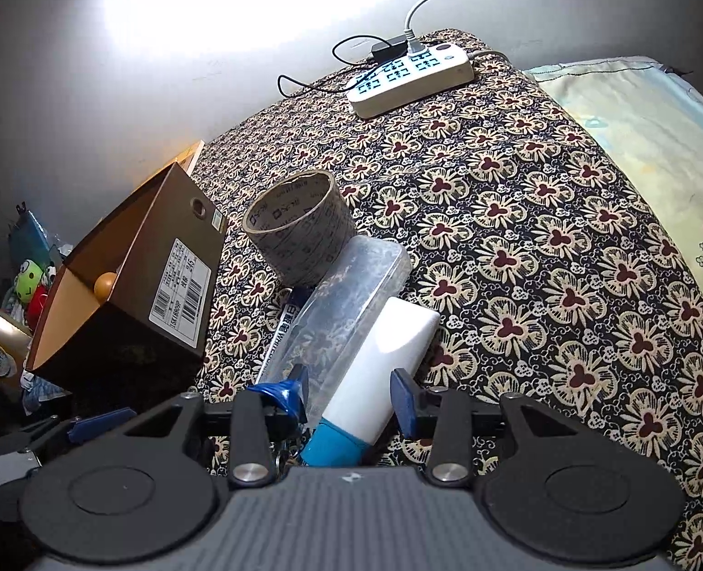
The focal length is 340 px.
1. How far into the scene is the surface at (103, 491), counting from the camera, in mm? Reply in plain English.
The distance between the lens and the surface at (103, 491) is 40mm.
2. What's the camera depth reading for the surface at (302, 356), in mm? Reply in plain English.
The distance between the lens and the surface at (302, 356) is 233mm.
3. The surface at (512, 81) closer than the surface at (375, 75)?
Yep
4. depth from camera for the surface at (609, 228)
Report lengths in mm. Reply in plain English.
The camera's distance to the surface at (609, 228) comes out to 194mm.
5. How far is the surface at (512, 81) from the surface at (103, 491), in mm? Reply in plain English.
Between the surface at (512, 81) and the surface at (103, 491), the distance is 479mm.
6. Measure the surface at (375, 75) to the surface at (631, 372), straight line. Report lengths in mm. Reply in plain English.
The estimated distance from the surface at (631, 372) to the surface at (375, 75) is 447mm.
